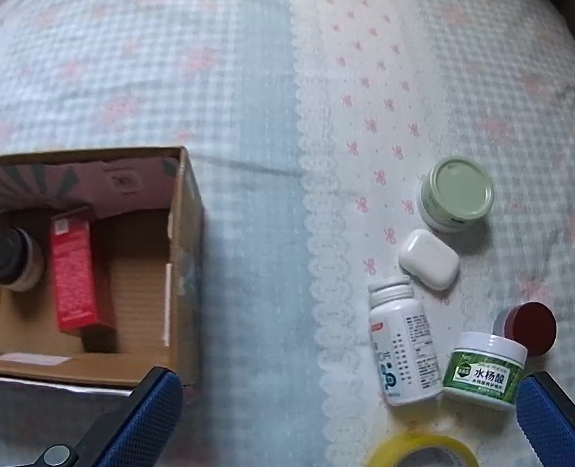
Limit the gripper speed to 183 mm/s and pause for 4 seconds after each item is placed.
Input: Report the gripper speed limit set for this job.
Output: The gripper speed limit is 183 mm/s.
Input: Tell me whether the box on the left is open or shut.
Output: The box on the left is open.
Input: Is the red carton located at (75,272) less than 180 millimeters from the camera? Answer yes or no.
Output: no
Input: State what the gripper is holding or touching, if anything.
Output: The gripper does not appear to be holding anything.
Input: The blue checked sheet located at (236,79) or the green-label jar located at (485,372): which one is farther away from the camera? Tell me briefly.
Output: My answer is the blue checked sheet.
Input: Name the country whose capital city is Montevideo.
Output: Montevideo is the capital of Uruguay.
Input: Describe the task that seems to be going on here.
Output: Small household items seem to be getting sorted between the cloth and a box.
